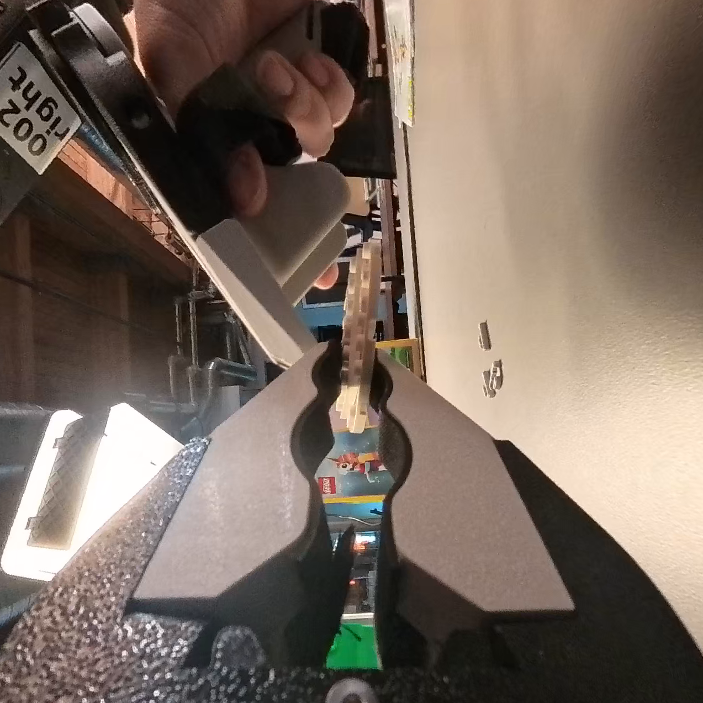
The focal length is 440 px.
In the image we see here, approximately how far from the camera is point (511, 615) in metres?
0.059

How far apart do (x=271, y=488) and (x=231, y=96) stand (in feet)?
0.410

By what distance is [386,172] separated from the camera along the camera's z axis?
7.281 ft

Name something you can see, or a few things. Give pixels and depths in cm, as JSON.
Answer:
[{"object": "round white studded plate", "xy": [361, 308], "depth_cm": 12.3}, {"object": "set box", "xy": [350, 470], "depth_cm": 51.9}]

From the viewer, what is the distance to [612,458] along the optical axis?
11.2 cm

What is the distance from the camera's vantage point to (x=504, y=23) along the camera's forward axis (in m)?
0.187

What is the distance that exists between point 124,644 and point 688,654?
0.074 m

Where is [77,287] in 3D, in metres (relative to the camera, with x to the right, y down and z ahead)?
(-2.489, -0.534, 4.092)

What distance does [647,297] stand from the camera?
9.7 centimetres

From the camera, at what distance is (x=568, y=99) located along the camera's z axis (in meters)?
0.133

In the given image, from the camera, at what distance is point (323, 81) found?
0.187 meters

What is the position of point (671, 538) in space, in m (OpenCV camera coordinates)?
(0.066, 0.039, 0.089)

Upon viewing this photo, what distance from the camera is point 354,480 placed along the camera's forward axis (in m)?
0.516
